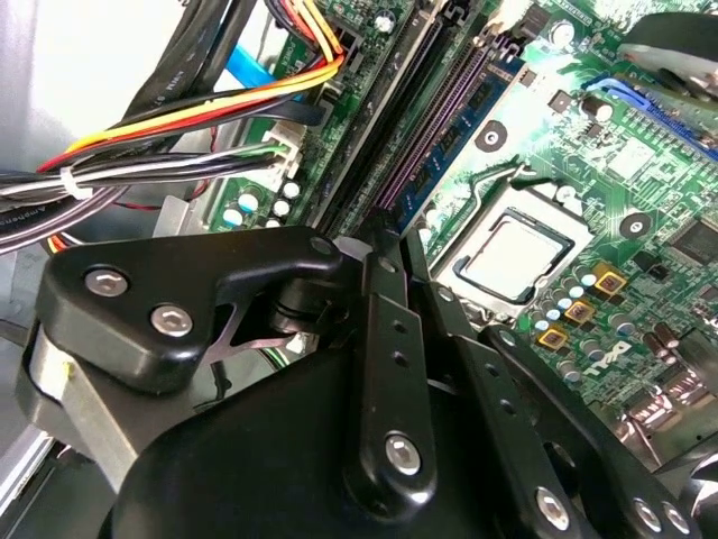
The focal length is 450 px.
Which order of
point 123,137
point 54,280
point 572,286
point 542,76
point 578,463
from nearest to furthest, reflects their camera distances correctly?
point 54,280, point 578,463, point 123,137, point 542,76, point 572,286

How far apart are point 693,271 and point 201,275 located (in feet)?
0.686

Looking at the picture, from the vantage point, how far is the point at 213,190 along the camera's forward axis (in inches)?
7.40

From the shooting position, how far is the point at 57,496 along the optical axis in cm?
20.1

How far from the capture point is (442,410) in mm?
89

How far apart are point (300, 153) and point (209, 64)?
5.0cm

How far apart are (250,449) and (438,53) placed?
13.2 cm

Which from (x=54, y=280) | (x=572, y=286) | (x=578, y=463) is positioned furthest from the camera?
(x=572, y=286)

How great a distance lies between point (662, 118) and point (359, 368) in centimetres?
14.3

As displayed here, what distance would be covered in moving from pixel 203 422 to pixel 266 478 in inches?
0.48

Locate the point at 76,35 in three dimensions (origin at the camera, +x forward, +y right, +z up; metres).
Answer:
(0.167, -0.107, 0.087)

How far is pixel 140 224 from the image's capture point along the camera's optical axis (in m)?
0.202

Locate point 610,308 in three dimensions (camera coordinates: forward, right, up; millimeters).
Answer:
(206, 118, -20)

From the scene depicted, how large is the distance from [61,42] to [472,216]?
0.569ft

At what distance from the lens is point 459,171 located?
0.172 metres

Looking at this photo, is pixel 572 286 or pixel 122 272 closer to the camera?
pixel 122 272

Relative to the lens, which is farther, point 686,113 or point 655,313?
point 655,313

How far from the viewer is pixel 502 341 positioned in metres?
0.122

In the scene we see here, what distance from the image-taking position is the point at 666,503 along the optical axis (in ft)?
0.275

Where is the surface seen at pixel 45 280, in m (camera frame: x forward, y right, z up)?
(0.070, -0.050, -0.002)

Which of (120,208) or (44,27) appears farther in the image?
(120,208)

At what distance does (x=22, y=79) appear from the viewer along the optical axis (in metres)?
0.176

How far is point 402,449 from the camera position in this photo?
67 millimetres
